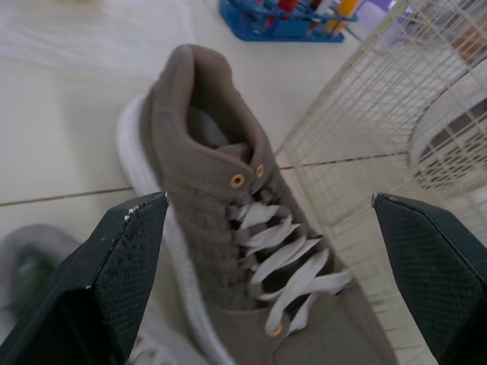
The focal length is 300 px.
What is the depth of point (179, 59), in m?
0.173
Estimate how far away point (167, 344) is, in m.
0.148
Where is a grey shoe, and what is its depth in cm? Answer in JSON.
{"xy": [279, 302], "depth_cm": 16.7}
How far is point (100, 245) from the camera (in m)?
0.063
